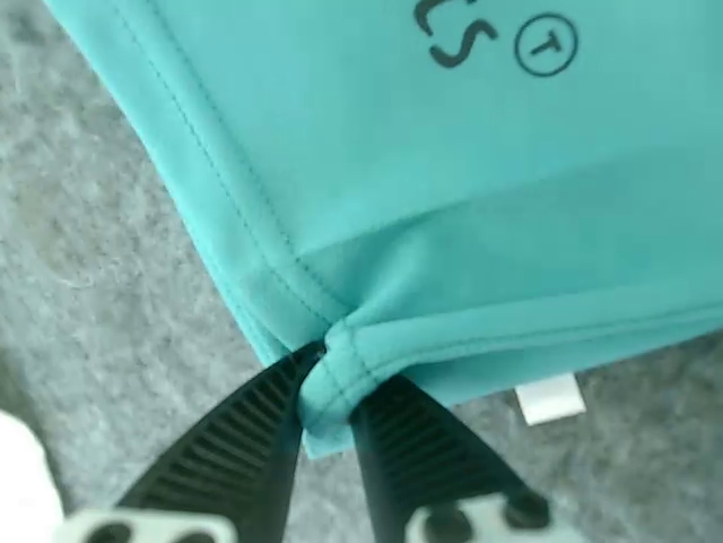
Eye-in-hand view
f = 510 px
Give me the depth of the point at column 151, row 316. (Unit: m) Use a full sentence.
As far as I can tell, the point at column 151, row 316 is 0.129 m from the camera.

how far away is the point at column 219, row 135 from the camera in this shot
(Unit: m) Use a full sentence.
Relative to the camera, the point at column 219, row 135 sits at a depth of 0.110 m.

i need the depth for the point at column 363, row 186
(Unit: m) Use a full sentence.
Seen from the camera, the point at column 363, row 186 lies at a depth of 0.111 m.

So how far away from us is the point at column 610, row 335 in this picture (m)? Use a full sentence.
The depth at the point at column 610, row 335 is 0.113 m.

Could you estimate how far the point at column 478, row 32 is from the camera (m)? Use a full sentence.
In this image, the depth of the point at column 478, row 32 is roughly 0.102 m.

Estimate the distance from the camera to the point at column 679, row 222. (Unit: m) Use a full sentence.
The camera is separated from the point at column 679, row 222 by 0.108 m.

